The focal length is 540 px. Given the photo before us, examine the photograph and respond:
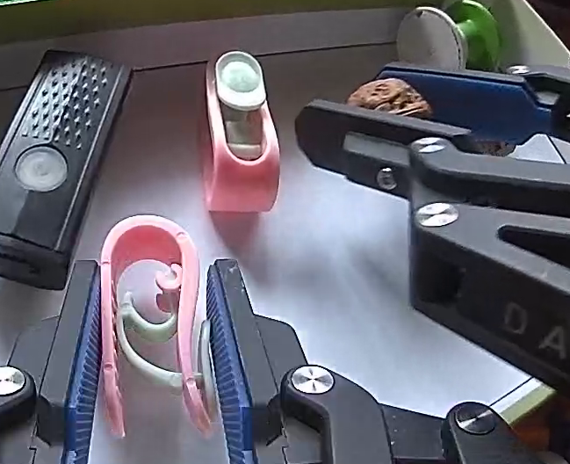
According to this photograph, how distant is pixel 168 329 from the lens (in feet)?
0.375

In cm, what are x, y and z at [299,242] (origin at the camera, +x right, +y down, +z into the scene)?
(0.4, 0.3, 15.7)

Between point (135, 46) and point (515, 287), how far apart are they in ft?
0.441

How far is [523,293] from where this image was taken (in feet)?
0.244

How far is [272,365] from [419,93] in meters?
0.100

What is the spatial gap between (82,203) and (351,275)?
0.258 ft

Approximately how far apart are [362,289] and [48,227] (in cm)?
8.8

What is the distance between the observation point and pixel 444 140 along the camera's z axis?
0.115m

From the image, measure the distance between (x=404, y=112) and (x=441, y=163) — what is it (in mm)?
45

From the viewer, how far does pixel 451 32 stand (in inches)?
7.07

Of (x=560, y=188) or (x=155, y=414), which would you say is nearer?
(x=560, y=188)

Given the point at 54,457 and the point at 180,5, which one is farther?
the point at 180,5

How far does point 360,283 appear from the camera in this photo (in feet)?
0.516

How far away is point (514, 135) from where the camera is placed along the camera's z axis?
0.464ft

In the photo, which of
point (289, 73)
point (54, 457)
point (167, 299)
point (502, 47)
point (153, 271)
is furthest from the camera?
point (502, 47)

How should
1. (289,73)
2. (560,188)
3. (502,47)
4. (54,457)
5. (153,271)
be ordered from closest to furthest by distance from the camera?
(54,457) < (560,188) < (153,271) < (289,73) < (502,47)

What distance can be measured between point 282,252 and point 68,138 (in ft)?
0.218

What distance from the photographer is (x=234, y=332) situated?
0.095 m

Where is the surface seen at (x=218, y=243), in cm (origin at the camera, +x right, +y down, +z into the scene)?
(-1.8, 0.3, 14.9)

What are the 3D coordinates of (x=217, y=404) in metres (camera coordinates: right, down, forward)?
(-0.014, 0.041, 0.125)

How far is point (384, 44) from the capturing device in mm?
213

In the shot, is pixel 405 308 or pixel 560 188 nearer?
pixel 560 188

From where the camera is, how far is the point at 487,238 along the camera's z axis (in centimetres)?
8.1
